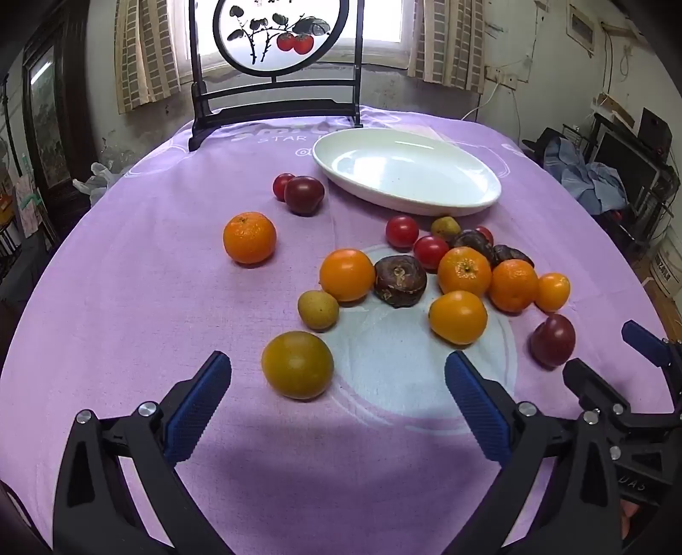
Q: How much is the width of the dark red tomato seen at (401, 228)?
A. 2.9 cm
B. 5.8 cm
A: A
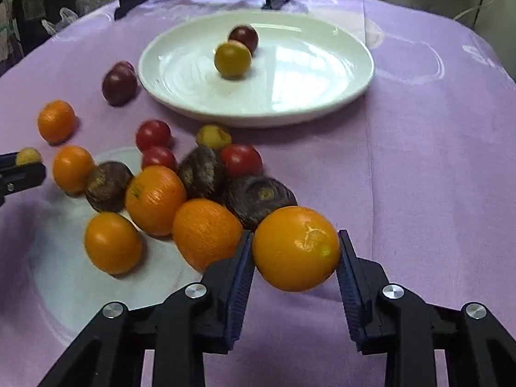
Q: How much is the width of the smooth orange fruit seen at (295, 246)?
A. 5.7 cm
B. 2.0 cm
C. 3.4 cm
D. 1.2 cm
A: C
